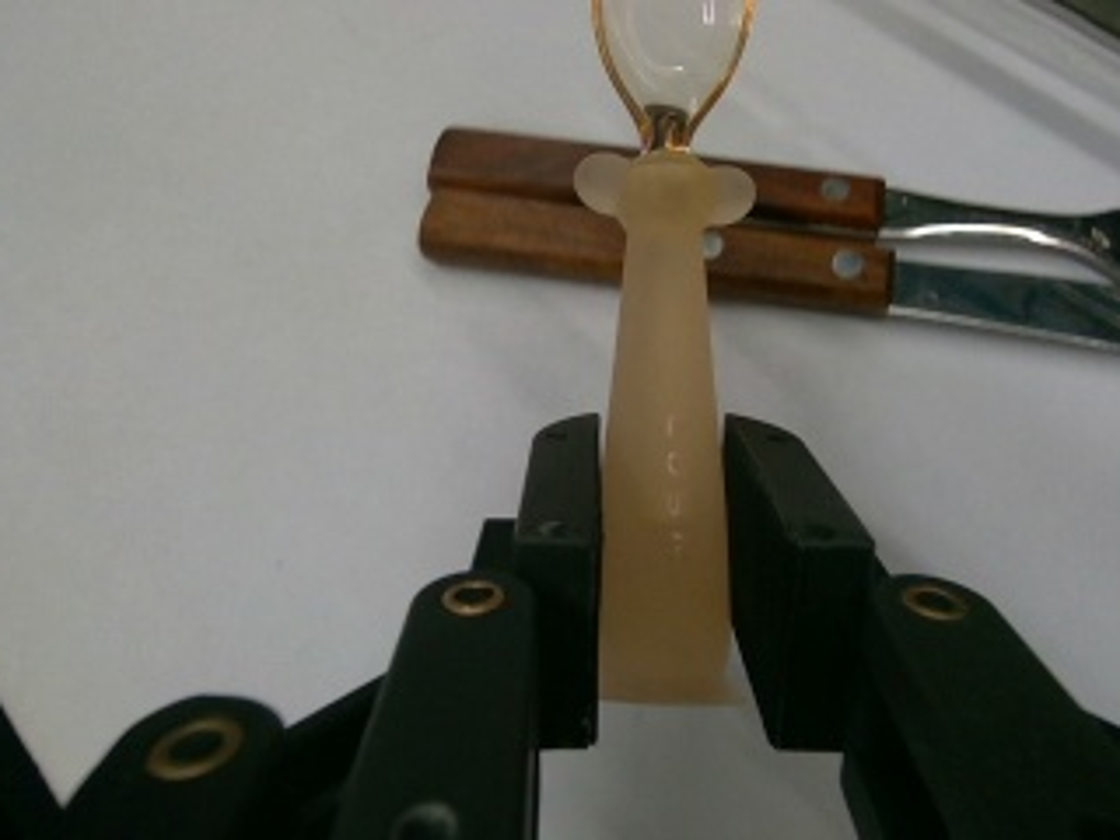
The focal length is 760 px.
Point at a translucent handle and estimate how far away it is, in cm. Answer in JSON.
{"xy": [663, 603], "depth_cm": 7.7}
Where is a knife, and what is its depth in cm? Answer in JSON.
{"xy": [509, 218], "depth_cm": 16.1}
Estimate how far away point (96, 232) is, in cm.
18.2
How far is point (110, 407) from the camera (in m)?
0.163
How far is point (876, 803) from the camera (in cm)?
6.3
